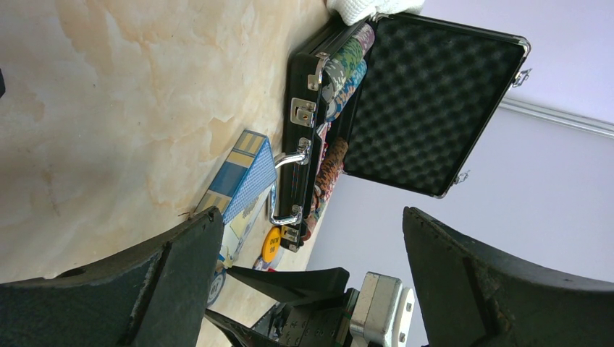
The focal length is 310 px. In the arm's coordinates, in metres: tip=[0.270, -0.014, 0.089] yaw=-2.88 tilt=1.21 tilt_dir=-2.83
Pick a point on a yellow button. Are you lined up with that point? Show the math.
Yellow button: at (274, 238)
Spot straight below the gripper: (166, 167)
Gap right in the image ≈ 0.112 m
Gap up in the image ≈ -0.251 m
Image right, in the arm's axes = (cos(yaw), sin(yaw)) = (cos(-2.88), sin(-2.88)) = (-0.966, -0.259)
Image up, in the arm's axes = (-sin(yaw), cos(yaw)) = (0.259, -0.966)
Move = gap right × image right + gap up × image up = 0.112 × (-0.966, -0.259) + (-0.251) × (0.259, -0.966) = (-0.173, 0.213) m
New position = tip + move = (0.270, -0.014) + (-0.173, 0.213) = (0.097, 0.199) m
Distance to move = √((-0.173)² + 0.213²) = 0.274 m
Lined up (within 0.02 m)? 0.274 ≥ 0.02, so no
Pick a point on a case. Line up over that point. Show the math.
Case: at (444, 65)
Spot straight below the gripper: (166, 167)
Gap right in the image ≈ 0.380 m
Gap up in the image ≈ -0.101 m (as if seen from straight overhead; perspective puts the point's pixel above the landing spot)
Image right, in the arm's axes = (cos(yaw), sin(yaw)) = (cos(-2.88), sin(-2.88)) = (-0.966, -0.259)
Image up, in the arm's axes = (-sin(yaw), cos(yaw)) = (0.259, -0.966)
Move = gap right × image right + gap up × image up = 0.380 × (-0.966, -0.259) + (-0.101) × (0.259, -0.966) = (-0.393, -0.001) m
New position = tip + move = (0.270, -0.014) + (-0.393, -0.001) = (-0.123, -0.015) m
Distance to move = √((-0.393)² + (-0.001)²) = 0.393 m
Lined up already (within 0.02 m)? 0.393 ≥ 0.02, so no
